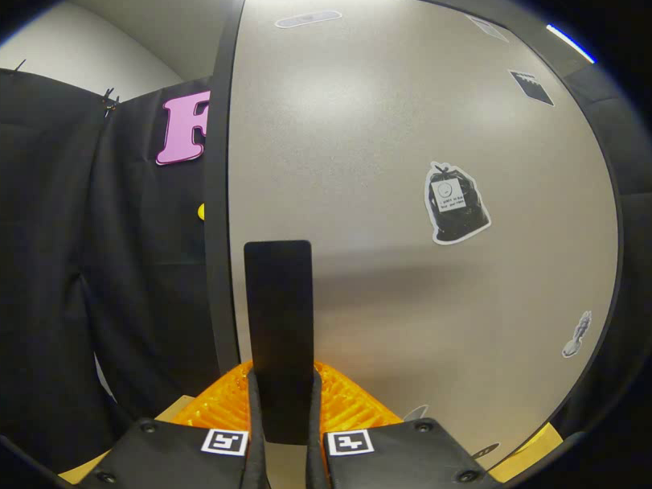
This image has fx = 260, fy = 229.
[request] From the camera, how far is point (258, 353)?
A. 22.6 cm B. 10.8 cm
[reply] B. 10.8 cm
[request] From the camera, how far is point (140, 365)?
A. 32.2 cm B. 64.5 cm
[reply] B. 64.5 cm
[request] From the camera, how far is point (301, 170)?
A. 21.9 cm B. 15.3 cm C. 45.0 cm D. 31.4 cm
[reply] B. 15.3 cm
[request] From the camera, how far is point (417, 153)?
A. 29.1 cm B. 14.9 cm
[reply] B. 14.9 cm
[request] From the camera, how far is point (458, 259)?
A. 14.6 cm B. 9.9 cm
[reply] A. 14.6 cm
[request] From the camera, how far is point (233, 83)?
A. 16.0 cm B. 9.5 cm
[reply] A. 16.0 cm
